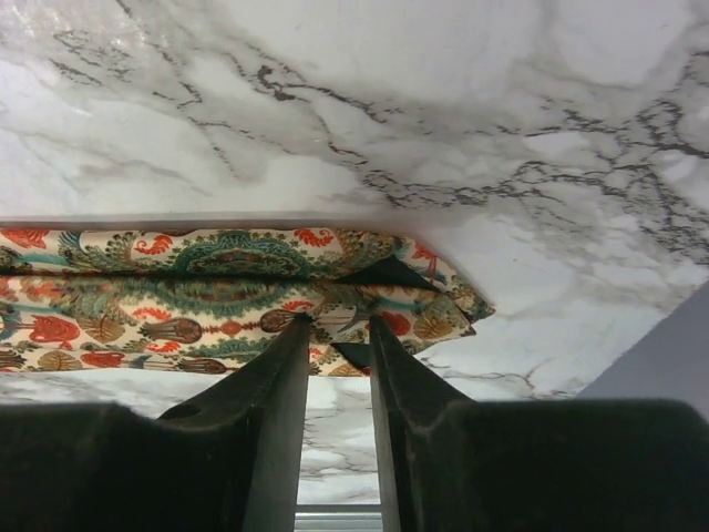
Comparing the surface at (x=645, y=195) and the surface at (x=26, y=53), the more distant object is the surface at (x=645, y=195).
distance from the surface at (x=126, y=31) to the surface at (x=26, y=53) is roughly 2.2 centimetres
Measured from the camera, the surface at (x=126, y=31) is 8.7 centimetres away.
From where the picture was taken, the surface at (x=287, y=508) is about 10.0 centimetres away.
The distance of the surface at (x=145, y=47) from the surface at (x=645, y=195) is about 13.5 centimetres.
